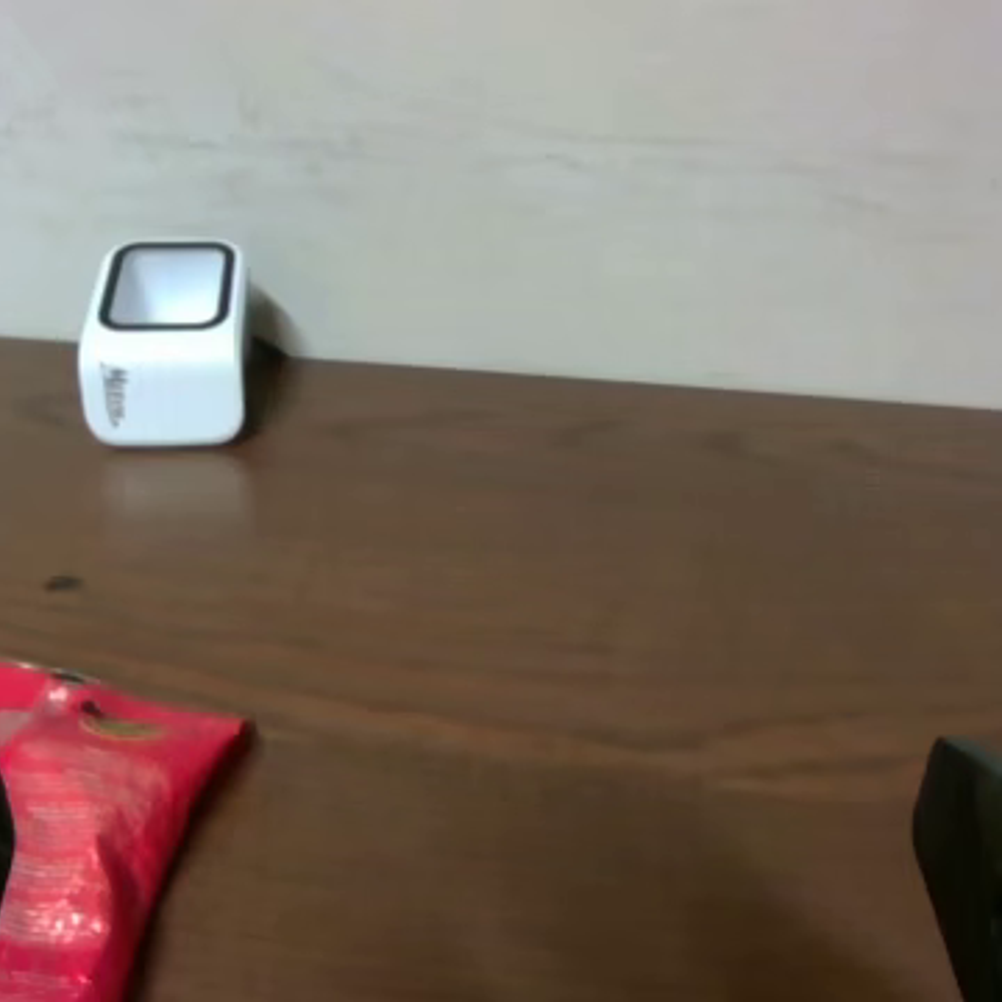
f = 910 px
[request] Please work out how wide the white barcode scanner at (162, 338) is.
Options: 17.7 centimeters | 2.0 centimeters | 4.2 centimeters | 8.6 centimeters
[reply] 8.6 centimeters
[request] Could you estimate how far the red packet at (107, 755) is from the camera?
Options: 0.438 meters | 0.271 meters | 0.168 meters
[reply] 0.271 meters
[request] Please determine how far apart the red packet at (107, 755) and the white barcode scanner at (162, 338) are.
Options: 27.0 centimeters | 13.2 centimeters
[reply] 27.0 centimeters
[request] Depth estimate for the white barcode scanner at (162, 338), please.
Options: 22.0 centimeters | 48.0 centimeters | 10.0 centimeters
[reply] 48.0 centimeters
